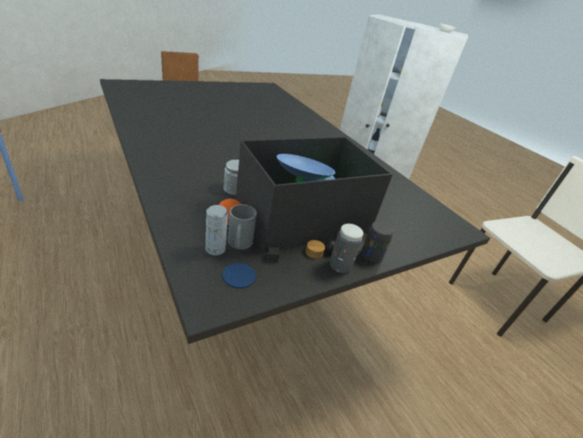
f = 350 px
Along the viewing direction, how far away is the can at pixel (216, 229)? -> about 0.878 m
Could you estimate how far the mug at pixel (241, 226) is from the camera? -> about 0.912 m
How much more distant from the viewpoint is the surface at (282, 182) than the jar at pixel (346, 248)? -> about 0.281 m
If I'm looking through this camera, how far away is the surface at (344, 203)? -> about 0.997 m
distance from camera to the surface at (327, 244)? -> about 0.996 m
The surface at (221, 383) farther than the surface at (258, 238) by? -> about 0.401 m
